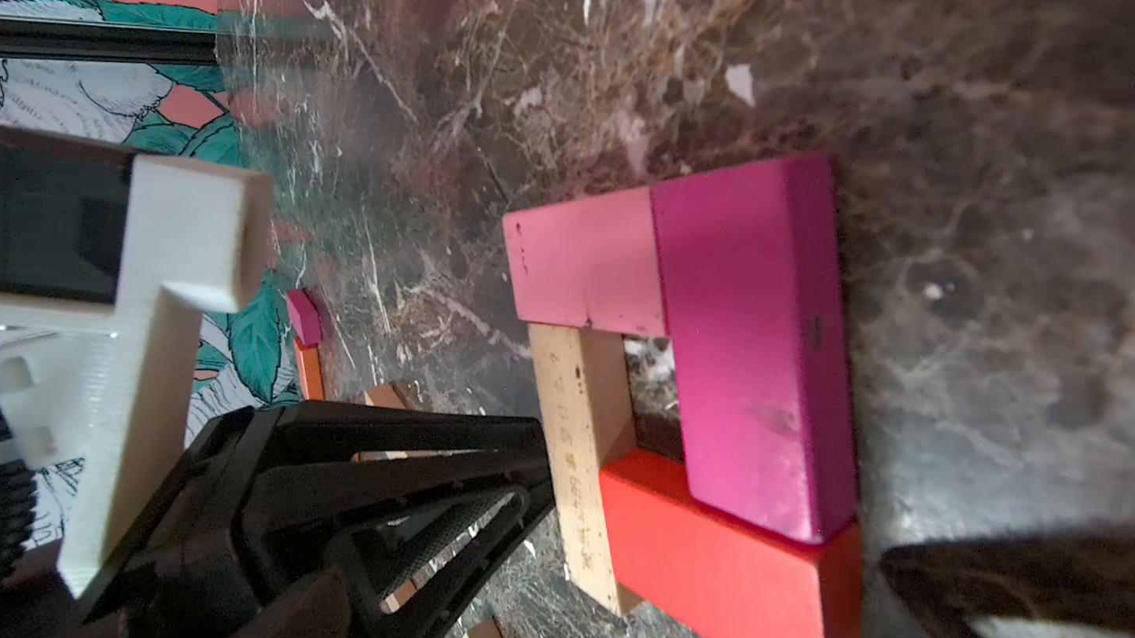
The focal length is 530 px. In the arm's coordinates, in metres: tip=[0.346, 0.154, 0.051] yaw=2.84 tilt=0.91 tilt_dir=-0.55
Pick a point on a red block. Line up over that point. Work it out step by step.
Red block: pixel (736, 587)
Spot straight below the gripper: (696, 536)
Offset right in the picture ≈ 0.011 m
Offset up in the picture ≈ -0.005 m
Picture right, in the arm's axes = (cos(yaw), sin(yaw)) = (cos(2.84), sin(2.84)) = (-0.955, 0.297)
Picture up, in the arm's axes = (-sin(yaw), cos(yaw)) = (-0.297, -0.955)
Move = offset right × picture right + offset up × picture up = 0.011 × (-0.955, 0.297) + (-0.005) × (-0.297, -0.955) = (-0.009, 0.008) m
Goal = tip + move = (0.346, 0.154) + (-0.009, 0.008) = (0.337, 0.162) m
Length of the move = √((-0.009)² + 0.008²) = 0.012 m
Lined up already (within 0.02 m)? 0.012 < 0.02, so yes
